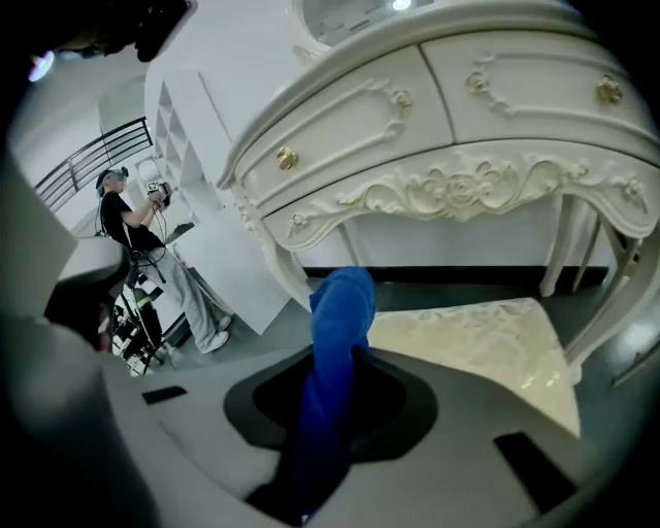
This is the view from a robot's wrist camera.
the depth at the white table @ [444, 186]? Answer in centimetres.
14

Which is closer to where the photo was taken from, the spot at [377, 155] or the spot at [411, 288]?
spot at [377, 155]

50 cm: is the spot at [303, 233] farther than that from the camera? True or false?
False.

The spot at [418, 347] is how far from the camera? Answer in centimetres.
15

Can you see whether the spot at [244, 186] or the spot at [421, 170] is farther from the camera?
spot at [244, 186]

